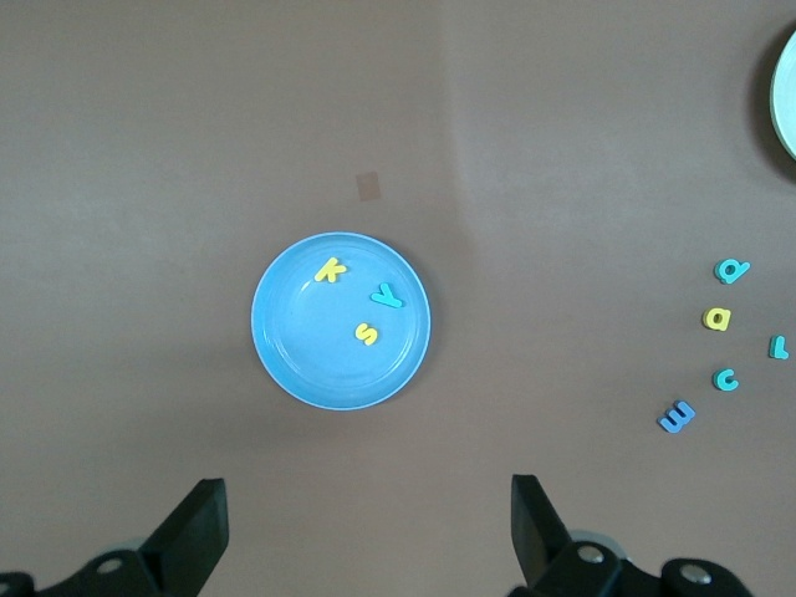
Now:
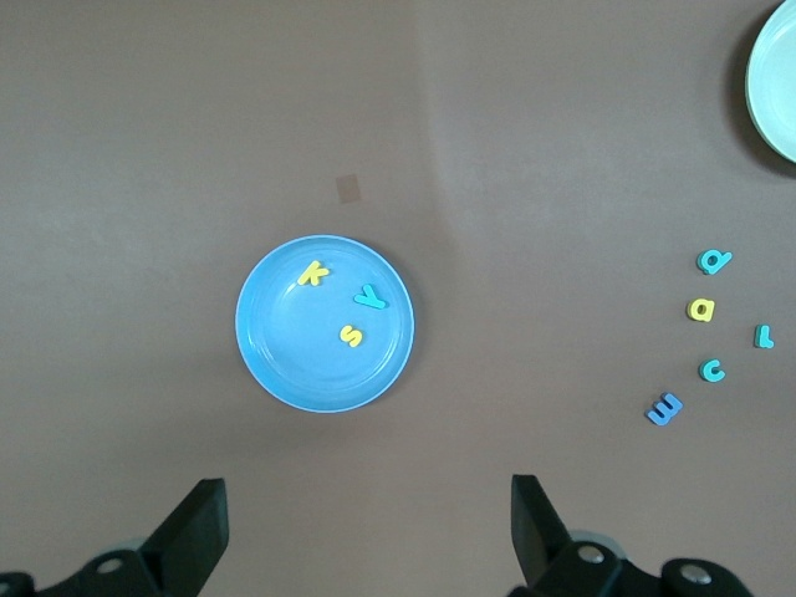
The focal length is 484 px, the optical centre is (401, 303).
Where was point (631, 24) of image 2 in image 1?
[657, 30]
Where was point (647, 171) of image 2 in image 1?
[668, 178]
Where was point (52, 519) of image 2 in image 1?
[60, 508]
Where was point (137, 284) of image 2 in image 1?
[153, 275]
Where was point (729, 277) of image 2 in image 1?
[746, 287]
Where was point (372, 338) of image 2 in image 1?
[387, 337]
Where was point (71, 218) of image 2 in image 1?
[88, 207]
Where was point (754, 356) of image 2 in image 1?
[768, 366]
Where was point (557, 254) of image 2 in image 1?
[575, 258]
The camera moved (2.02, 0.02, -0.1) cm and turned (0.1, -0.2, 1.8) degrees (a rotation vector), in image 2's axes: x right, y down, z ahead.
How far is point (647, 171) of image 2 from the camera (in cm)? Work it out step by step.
Same point in image 1: (668, 178)
Lens distortion: small
Without the rotation = (668, 178) rotated by (-0.1, 0.2, -1.8) degrees = (666, 170)
Shift in x = 666 - 647 = 19 px
Pixels from centre = 666 - 401 = 265 px
Depth = (focal length * move right - pixels from centre * move ahead) / shift = (484 * 2.02 - 265 * (-0.1)) / 19 = (977.68 - (-26.5)) / 19 = 1004.18 / 19 = 52.9 cm
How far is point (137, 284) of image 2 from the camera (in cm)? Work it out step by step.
Same point in image 1: (153, 275)
Lens distortion: small
Without the rotation = (153, 275) rotated by (-0.1, 0.2, -1.8) degrees = (154, 284)
Shift in x = 154 - 137 = 17 px
Pixels from centre = 154 - 401 = -247 px
Depth = (focal length * move right - pixels from centre * move ahead) / shift = (484 * 2.02 - (-247) * (-0.1)) / 17 = (977.68 - 24.7) / 17 = 952.98 / 17 = 56.1 cm
